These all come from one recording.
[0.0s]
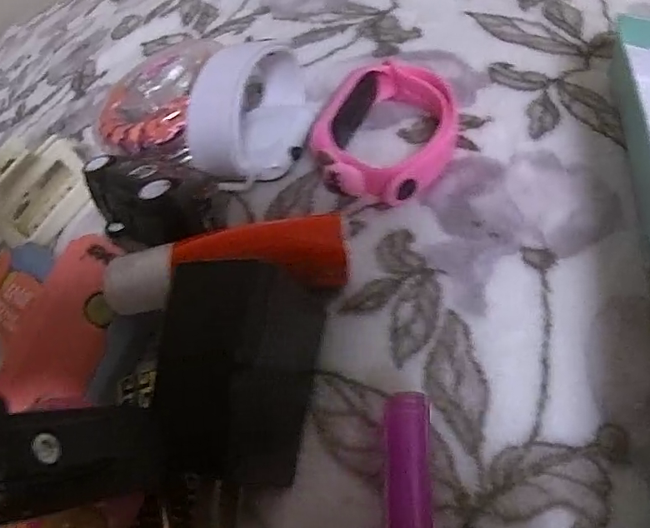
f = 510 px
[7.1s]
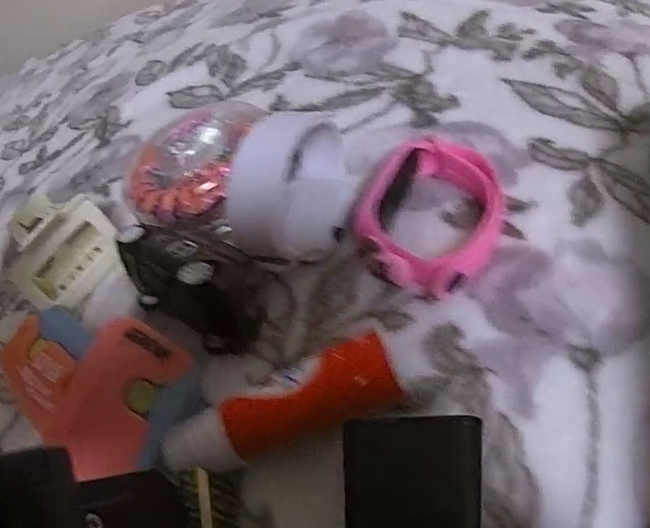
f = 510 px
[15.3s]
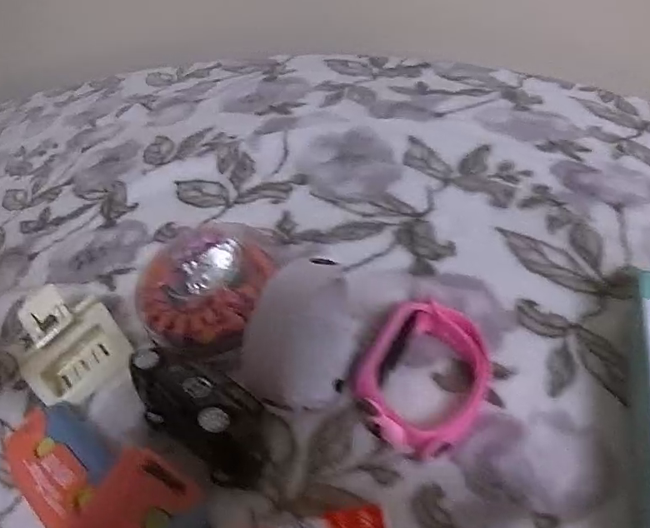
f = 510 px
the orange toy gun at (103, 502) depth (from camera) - 15 cm
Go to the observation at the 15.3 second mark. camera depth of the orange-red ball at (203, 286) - 23 cm
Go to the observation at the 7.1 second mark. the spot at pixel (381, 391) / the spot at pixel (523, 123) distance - 14 cm
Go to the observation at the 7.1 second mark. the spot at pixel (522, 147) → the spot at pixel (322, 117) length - 8 cm
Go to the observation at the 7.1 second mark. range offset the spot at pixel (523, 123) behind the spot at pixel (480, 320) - 5 cm
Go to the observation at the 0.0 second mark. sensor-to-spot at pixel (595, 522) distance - 10 cm
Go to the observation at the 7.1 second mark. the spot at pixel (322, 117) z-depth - 18 cm
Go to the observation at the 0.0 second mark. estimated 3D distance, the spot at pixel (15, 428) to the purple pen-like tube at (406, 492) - 8 cm
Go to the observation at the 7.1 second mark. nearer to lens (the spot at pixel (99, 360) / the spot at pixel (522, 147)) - the spot at pixel (99, 360)
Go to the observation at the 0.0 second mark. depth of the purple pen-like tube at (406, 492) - 11 cm
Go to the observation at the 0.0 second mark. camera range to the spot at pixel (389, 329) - 15 cm
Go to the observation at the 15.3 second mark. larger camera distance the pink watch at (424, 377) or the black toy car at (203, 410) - the pink watch
